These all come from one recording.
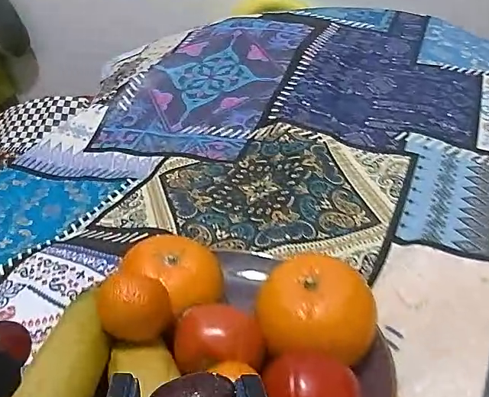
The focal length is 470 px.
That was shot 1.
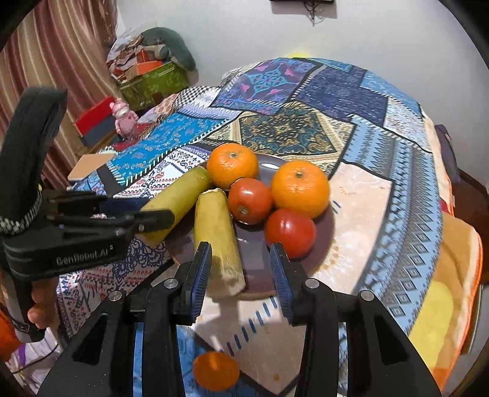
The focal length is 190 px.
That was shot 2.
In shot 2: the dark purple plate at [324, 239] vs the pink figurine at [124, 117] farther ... The pink figurine
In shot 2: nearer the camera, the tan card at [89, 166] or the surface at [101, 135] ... The tan card at [89, 166]
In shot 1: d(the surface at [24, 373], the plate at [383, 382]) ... 18.2 cm
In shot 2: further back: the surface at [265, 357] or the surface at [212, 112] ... The surface at [212, 112]
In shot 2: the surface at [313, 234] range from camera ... 15.8 cm
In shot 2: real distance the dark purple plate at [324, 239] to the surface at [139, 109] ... 167.7 cm
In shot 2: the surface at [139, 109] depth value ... 130.1 cm
